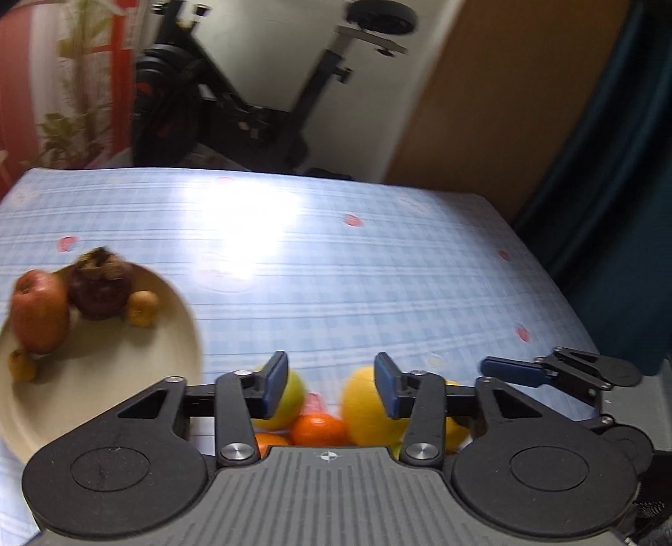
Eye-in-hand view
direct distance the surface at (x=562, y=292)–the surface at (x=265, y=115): 35.5 in
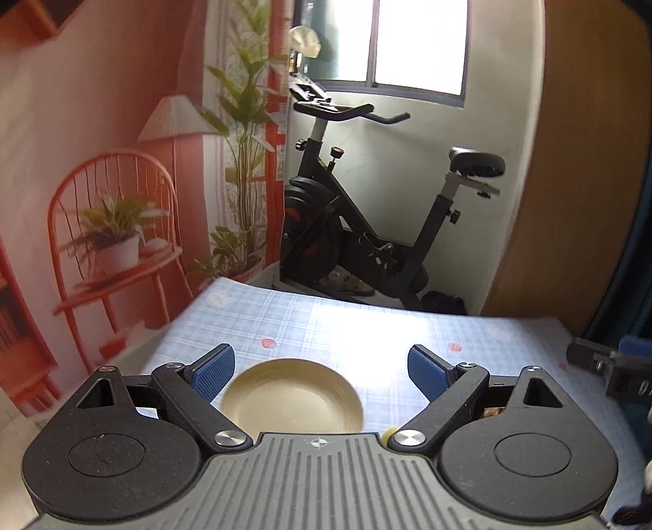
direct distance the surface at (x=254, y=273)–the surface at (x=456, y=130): 41.4 in
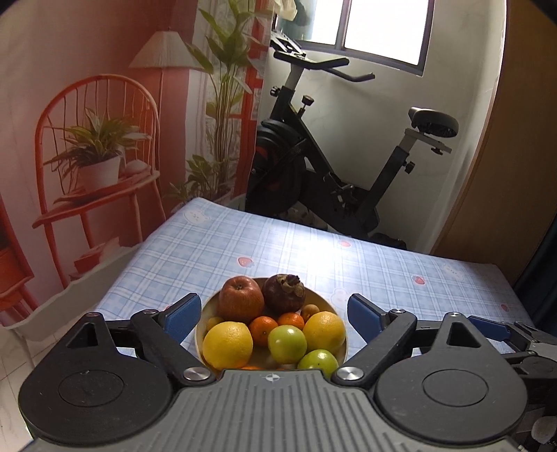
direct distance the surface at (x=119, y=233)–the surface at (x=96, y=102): 17.2 in
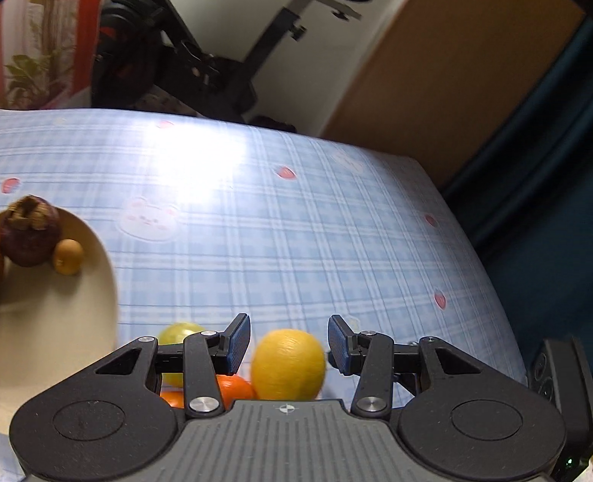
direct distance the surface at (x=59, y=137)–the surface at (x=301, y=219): 13.2 in
